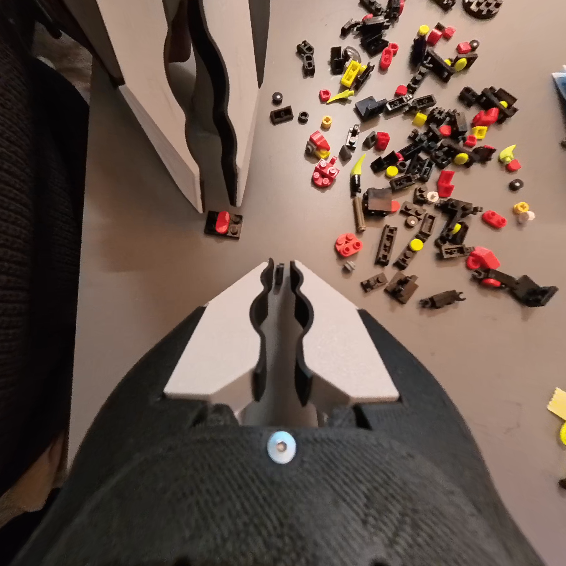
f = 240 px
When the spot at (465, 277) and the spot at (181, 126) are compared by camera distance, the farther is the spot at (465, 277).
In camera coordinates, the spot at (406, 331) has a depth of 6 inches.
Along the optical axis, the spot at (519, 330) is offset behind the spot at (419, 478) by 4 inches.
The camera is separated from the spot at (479, 12) by 8 inches.
The spot at (419, 478) and the spot at (519, 330) are 7 inches apart.
Along the camera's viewing axis, the spot at (513, 103) is 7 inches out.
The distance of the spot at (479, 12) from the spot at (465, 277) is about 9 inches.
